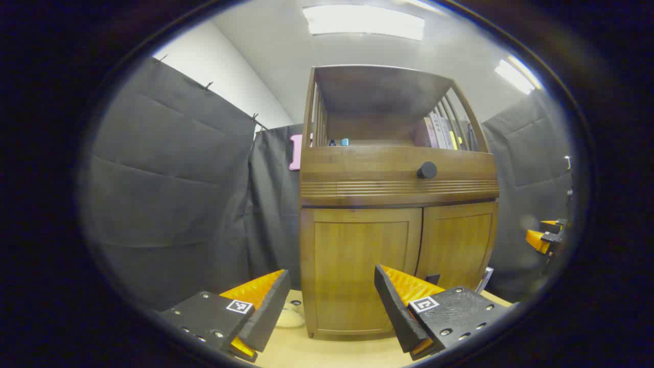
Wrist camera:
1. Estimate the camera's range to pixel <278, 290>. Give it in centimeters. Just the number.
10.4
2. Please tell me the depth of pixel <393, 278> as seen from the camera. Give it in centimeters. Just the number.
11.1
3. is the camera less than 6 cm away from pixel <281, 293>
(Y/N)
N
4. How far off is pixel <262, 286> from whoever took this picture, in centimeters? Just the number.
10.2
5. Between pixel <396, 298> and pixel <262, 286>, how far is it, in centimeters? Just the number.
10.3
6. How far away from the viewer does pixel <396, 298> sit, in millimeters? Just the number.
79
